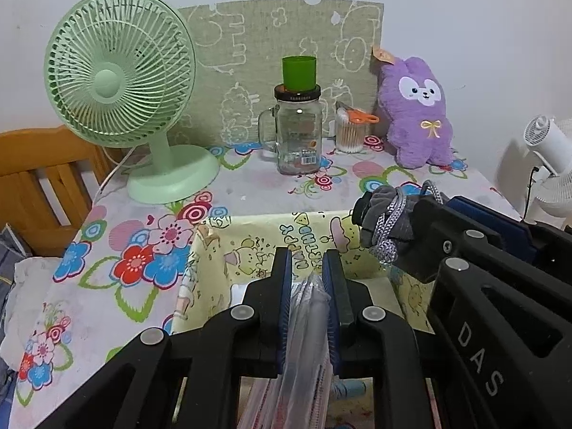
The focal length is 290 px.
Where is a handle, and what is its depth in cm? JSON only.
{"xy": [262, 139], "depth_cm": 57.6}
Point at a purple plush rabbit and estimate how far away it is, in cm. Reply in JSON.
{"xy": [410, 93], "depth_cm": 48.3}
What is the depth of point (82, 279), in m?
0.282
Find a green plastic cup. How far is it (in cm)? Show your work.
Pixel: (299, 70)
Edges: (282, 73), (315, 73)
Apparent size = 315 - 282 = 33 px
True size: about 4.8 cm
Depth = focal length * true size / apparent size = 290 * 4.8 / 33 = 42.2 cm
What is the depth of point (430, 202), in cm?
12.1
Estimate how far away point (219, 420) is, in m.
0.038
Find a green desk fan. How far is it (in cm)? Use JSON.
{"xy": [119, 62], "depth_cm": 26.2}
